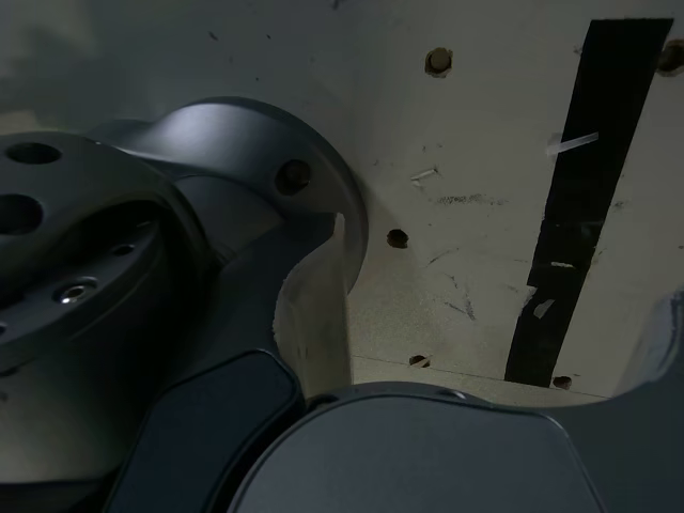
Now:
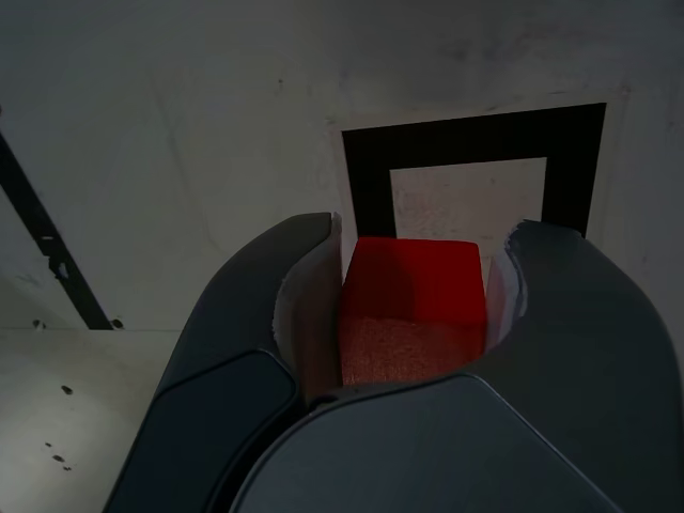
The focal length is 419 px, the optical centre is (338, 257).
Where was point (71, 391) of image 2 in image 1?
hidden
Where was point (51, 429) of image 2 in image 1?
hidden
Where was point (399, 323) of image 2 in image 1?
out of view
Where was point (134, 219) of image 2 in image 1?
out of view
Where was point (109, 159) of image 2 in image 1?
out of view
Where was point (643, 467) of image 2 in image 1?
on the gripper
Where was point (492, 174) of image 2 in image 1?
out of view
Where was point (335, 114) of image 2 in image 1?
out of view
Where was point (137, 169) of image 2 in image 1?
out of view
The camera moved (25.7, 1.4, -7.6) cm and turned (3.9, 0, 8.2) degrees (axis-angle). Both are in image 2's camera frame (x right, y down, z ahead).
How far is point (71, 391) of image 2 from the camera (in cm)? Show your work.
In image 1: hidden, so can't triangulate
Estimated depth ≈ 31.9 cm
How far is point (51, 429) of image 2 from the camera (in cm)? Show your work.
In image 1: hidden, so can't triangulate
Estimated depth ≈ 35.6 cm
